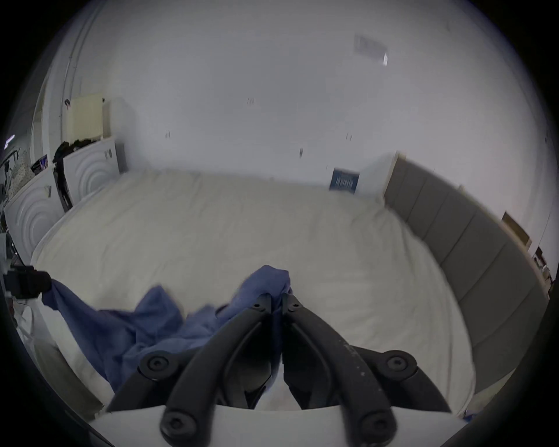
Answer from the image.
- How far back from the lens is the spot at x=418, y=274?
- 39.2 cm.
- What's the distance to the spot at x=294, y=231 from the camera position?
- 55.2 cm.
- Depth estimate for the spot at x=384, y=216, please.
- 71.4 cm.
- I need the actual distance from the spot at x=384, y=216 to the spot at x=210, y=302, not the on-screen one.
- 80.7 cm.
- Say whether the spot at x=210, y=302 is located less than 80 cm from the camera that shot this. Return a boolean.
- True
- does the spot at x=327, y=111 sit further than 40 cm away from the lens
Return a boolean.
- True
